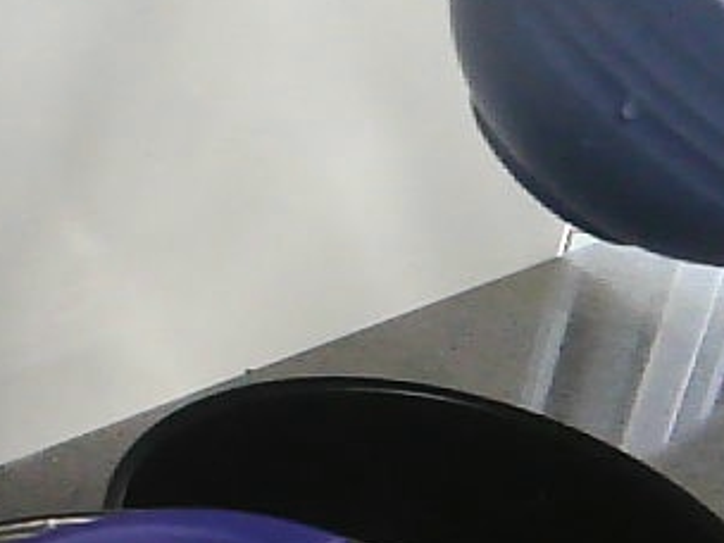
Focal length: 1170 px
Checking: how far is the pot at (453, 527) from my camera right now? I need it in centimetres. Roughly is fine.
Roughly 39 cm

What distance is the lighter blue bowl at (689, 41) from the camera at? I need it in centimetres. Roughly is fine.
Roughly 25 cm

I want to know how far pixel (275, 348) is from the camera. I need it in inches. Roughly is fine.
Roughly 26 in

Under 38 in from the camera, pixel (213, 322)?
Yep

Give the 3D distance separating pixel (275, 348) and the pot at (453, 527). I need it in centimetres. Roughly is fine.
Roughly 29 cm

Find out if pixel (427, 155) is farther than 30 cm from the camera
Yep

